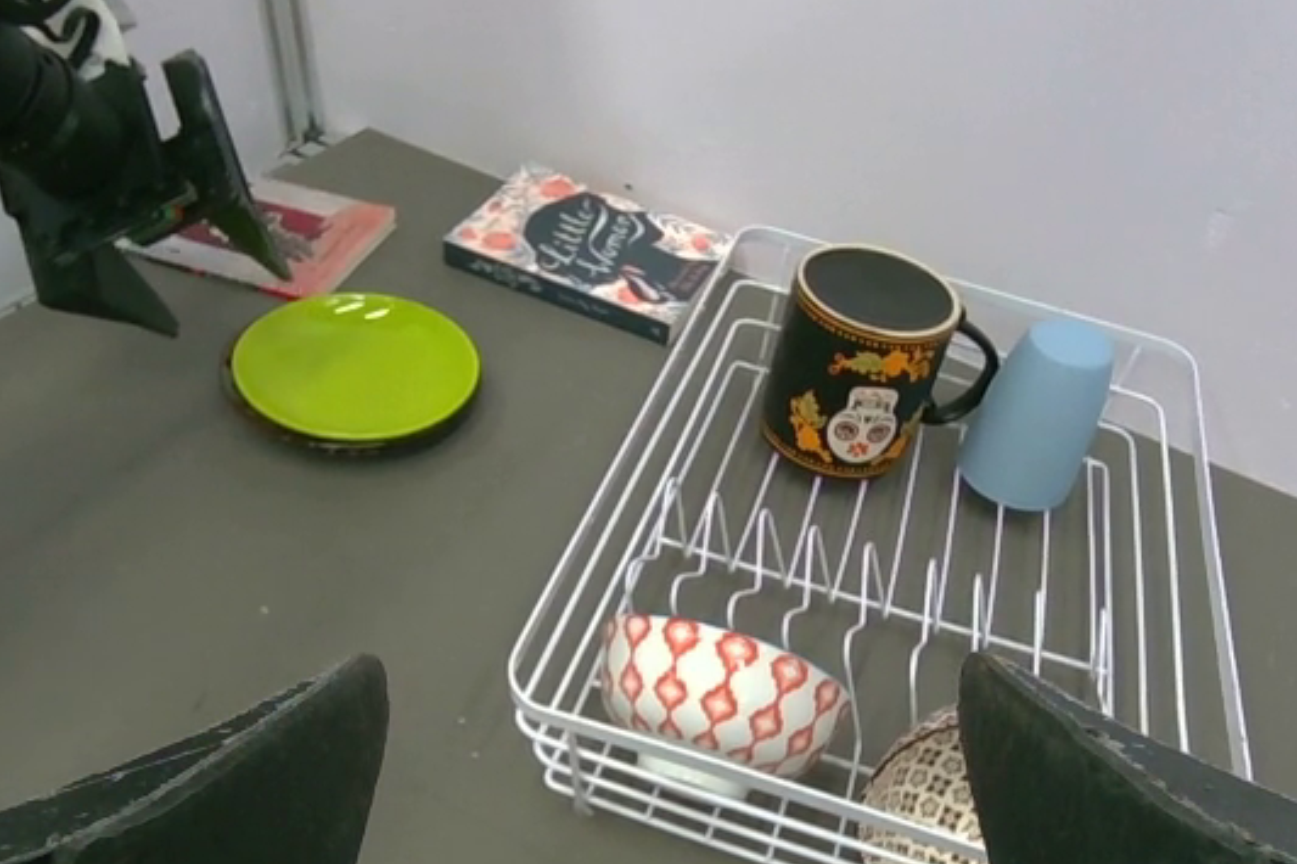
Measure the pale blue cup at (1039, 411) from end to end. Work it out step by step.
Actual size ≈ 12.2 cm
Edges: (998, 503), (1080, 321)
Size in the image = √((1080 - 998)² + (503 - 321)²) = 200 px
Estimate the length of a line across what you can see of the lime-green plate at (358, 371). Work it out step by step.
Actual size ≈ 15.1 cm
Edges: (229, 369), (478, 369)
Size in the image = 478 - 229 = 249 px
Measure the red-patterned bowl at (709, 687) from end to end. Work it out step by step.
Actual size ≈ 10.3 cm
Edges: (601, 654), (836, 728)
Size in the image = √((836 - 601)² + (728 - 654)²) = 246 px
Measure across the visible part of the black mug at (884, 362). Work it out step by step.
Actual size ≈ 14.0 cm
Edges: (851, 477), (914, 260)
Size in the image = √((914 - 851)² + (477 - 260)²) = 226 px
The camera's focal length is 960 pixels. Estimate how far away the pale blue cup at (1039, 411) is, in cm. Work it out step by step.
Depth = focal length · actual size / size in the image = 960 · 12.2 / 200 = 58.6 cm
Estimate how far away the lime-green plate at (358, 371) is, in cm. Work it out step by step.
Depth = focal length · actual size / size in the image = 960 · 15.1 / 249 = 58.2 cm
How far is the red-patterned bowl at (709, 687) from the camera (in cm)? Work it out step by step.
Depth = focal length · actual size / size in the image = 960 · 10.3 / 246 = 40.2 cm
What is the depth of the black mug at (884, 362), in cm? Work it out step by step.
Depth = focal length · actual size / size in the image = 960 · 14.0 / 226 = 59.5 cm
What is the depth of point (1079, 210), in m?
0.655
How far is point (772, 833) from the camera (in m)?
0.448
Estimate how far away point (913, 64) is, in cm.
64.4
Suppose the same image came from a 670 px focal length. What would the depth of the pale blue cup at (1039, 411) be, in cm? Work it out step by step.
Depth = focal length · actual size / size in the image = 670 · 12.2 / 200 = 40.9 cm
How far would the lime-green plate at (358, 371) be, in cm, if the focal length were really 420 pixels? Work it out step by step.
Depth = focal length · actual size / size in the image = 420 · 15.1 / 249 = 25.5 cm
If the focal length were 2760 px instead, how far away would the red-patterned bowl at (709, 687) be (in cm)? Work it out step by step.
Depth = focal length · actual size / size in the image = 2760 · 10.3 / 246 = 115.6 cm
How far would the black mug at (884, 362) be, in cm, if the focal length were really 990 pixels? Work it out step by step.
Depth = focal length · actual size / size in the image = 990 · 14.0 / 226 = 61.3 cm
